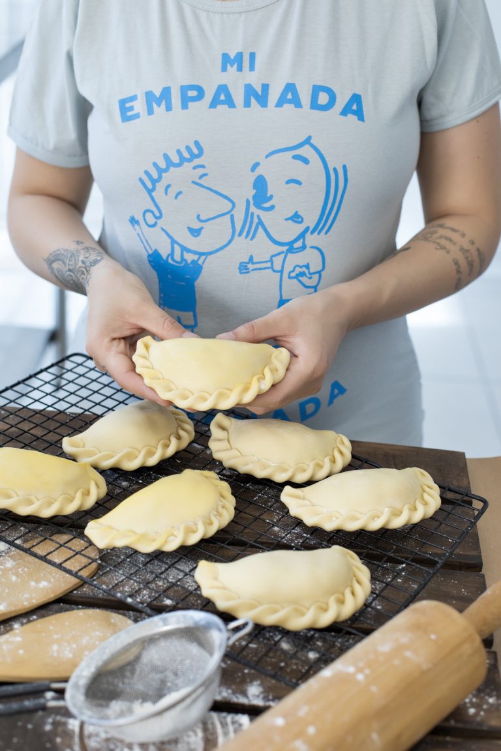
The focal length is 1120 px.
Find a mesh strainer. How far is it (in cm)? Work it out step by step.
Pixel: (153, 675)
Opposite edges: (77, 717), (251, 622)
Size in pixels = sqrt((251 - 77)**2 + (717 - 622)**2) = 198 px
Actual size ~ 13.5 cm
Depth = focal length * actual size / size in pixels = 1120 * 13.5 / 198 = 76.4 cm
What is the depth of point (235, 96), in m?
1.073
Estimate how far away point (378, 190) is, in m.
1.120
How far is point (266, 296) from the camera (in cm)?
115.1
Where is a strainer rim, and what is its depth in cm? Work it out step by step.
Pixel: (128, 641)
Opposite edges: (66, 703), (224, 623)
Size in pixels = sqrt((224 - 66)**2 + (703 - 623)**2) = 177 px
Actual size ~ 12.0 cm
Depth = focal length * actual size / size in pixels = 1120 * 12.0 / 177 = 75.9 cm
